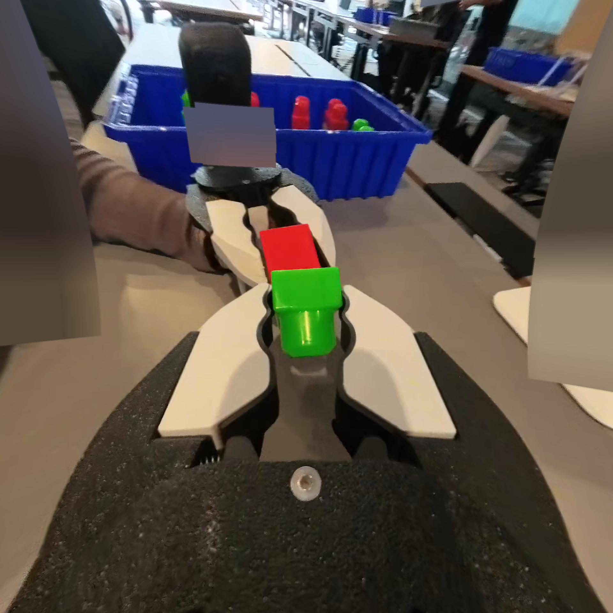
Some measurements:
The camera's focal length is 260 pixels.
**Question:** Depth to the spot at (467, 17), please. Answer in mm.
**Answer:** 2601

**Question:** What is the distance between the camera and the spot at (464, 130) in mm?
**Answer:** 2007

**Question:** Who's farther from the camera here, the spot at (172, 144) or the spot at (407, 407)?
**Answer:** spot at (172, 144)

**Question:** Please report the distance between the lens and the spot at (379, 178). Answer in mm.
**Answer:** 418

